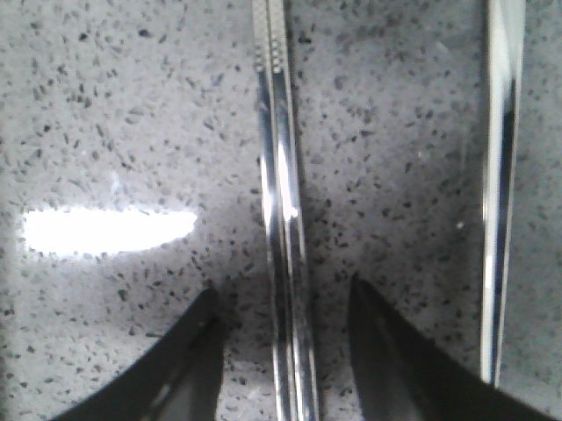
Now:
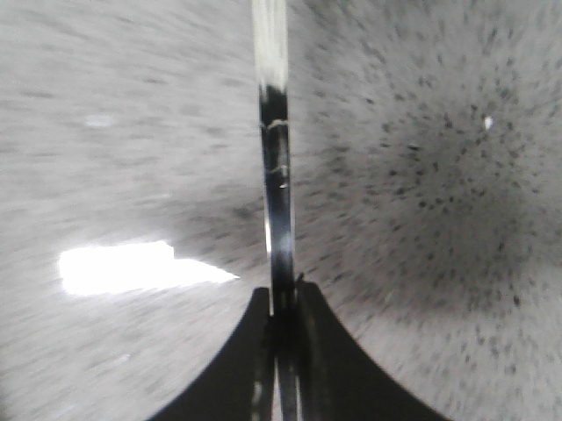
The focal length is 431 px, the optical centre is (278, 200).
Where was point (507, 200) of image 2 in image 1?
out of view
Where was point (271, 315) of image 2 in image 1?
on the gripper
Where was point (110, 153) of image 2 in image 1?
[222, 123]
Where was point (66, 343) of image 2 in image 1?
[124, 355]
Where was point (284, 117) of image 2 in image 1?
moved
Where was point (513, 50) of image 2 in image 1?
out of view
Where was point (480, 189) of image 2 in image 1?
out of view
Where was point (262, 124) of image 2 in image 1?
moved
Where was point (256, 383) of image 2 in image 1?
on the gripper
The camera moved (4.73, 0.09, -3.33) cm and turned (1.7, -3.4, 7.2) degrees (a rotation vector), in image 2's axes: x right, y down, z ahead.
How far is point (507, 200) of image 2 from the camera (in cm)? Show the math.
In image 1: out of view, so can't triangulate
Estimated depth: about 14.6 cm
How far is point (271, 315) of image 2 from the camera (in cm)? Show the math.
In image 1: it moves with the camera, so can't triangulate
Estimated depth: about 10.0 cm
